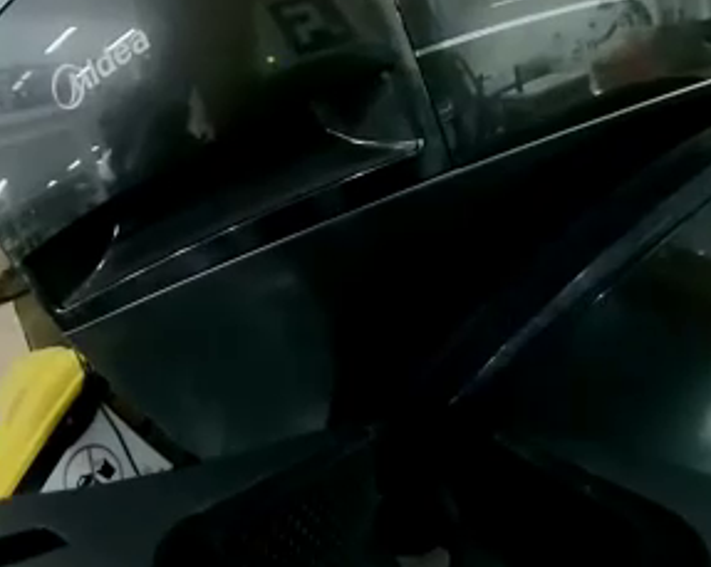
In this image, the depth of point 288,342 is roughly 0.172 m.
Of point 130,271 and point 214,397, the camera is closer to point 130,271.
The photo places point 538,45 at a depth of 0.100 m.
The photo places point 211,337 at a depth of 0.173 m.
